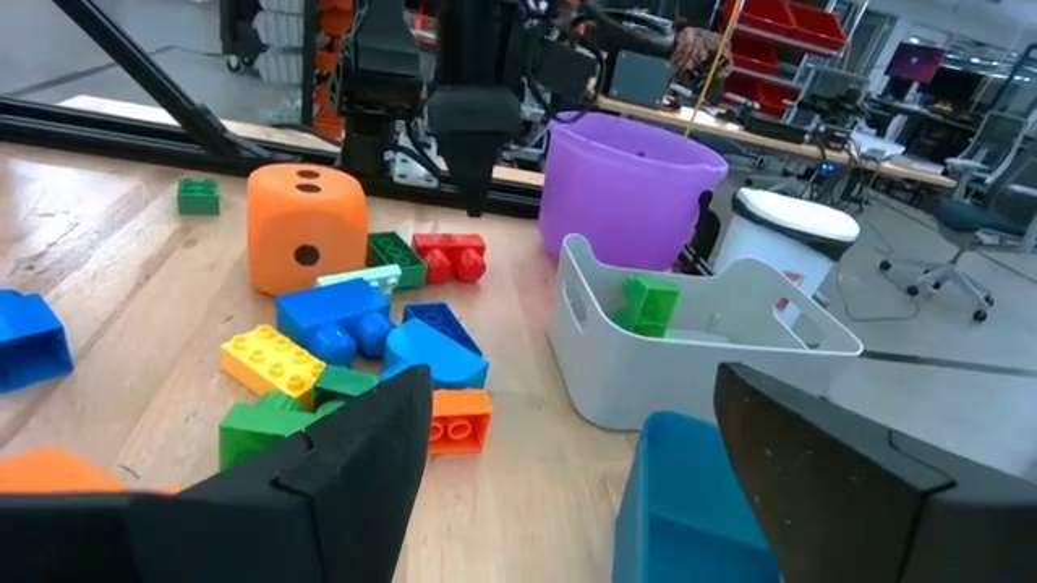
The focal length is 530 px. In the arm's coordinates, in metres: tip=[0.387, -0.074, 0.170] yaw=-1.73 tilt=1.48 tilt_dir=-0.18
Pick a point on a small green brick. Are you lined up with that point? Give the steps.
Small green brick: pixel (341, 382)
Going straight down, the gripper lands: below the picture
Gap right in the picture ≈ -0.084 m
Gap up in the picture ≈ 0.146 m
Picture right, in the arm's axes = (cos(yaw), sin(yaw)) = (cos(-1.73), sin(-1.73)) = (-0.159, -0.987)
Picture up, in the arm's axes = (-sin(yaw), cos(yaw)) = (0.987, -0.159)
Move = gap right × picture right + gap up × picture up = -0.084 × (-0.159, -0.987) + 0.146 × (0.987, -0.159) = (0.157, 0.060) m
New position = tip + move = (0.387, -0.074) + (0.157, 0.060) = (0.544, -0.014) m
Length of the move = √(0.157² + 0.060²) = 0.168 m
Lined up (within 0.02 m)? 0.168 ≥ 0.02, so no
